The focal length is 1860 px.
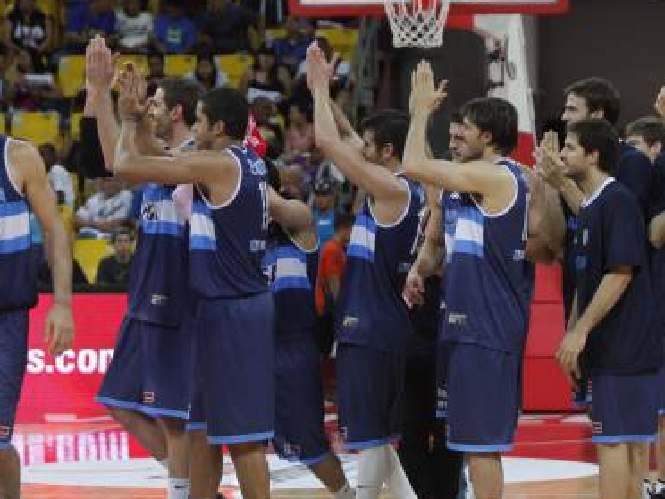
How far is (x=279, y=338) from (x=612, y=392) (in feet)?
5.87

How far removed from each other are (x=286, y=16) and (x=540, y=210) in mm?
14865

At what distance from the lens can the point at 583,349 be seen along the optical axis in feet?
29.0

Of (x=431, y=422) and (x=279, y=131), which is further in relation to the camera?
(x=279, y=131)

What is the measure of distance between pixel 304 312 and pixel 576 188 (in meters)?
1.56

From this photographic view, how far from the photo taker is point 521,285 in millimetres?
8818

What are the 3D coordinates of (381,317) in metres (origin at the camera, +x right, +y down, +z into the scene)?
(0.25, 0.34, 9.36)

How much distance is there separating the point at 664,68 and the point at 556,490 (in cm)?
1862

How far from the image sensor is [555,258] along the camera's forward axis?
964 centimetres

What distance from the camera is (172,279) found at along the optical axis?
946cm

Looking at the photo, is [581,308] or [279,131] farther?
[279,131]

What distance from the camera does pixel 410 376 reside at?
9675 mm

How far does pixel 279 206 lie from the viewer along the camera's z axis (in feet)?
30.9

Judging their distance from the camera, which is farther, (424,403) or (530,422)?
(530,422)

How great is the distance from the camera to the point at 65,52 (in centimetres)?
2406

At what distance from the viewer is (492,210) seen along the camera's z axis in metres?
8.66

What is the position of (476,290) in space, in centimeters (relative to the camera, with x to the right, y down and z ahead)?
(67, 19, 866)

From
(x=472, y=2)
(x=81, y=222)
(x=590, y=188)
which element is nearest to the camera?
(x=590, y=188)

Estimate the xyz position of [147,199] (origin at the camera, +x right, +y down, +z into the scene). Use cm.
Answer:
(-95, -26, 956)

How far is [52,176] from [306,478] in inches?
349

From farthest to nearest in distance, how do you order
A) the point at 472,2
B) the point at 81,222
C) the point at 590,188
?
1. the point at 81,222
2. the point at 472,2
3. the point at 590,188

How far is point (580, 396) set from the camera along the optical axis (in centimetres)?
915

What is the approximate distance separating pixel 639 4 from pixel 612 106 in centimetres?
2083
